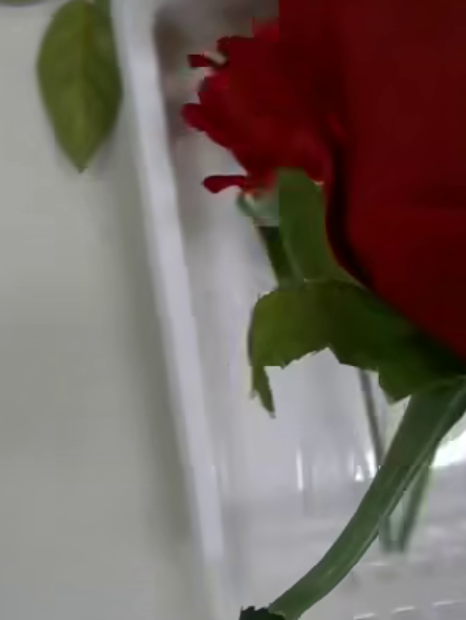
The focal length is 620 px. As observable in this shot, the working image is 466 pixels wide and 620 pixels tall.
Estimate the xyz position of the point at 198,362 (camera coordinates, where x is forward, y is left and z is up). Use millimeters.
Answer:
(309, 17, -27)

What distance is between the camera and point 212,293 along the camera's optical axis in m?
0.335

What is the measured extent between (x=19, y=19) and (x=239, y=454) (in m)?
0.254

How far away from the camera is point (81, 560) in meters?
0.373

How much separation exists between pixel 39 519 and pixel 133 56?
0.264m

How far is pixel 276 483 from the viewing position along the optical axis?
37.0cm

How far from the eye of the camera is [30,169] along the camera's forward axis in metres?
0.315

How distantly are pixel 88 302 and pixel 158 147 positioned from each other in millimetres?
98

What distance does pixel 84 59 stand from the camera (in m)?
0.304

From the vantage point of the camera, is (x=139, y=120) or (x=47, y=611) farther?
(x=47, y=611)

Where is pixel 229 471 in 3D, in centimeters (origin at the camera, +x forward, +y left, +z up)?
(36.3, 0.2, -9.7)

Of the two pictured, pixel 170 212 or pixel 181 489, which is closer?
pixel 170 212

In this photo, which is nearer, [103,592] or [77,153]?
[77,153]

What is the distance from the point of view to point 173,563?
1.252 ft

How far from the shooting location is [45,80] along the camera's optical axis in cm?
30.5

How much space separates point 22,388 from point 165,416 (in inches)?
3.27

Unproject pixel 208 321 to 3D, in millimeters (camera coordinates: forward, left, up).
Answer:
(339, 14, -7)

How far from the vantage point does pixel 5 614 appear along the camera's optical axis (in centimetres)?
37.7

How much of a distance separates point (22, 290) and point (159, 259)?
86 millimetres

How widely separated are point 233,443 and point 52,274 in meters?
0.141

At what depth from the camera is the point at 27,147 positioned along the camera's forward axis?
1.025 ft
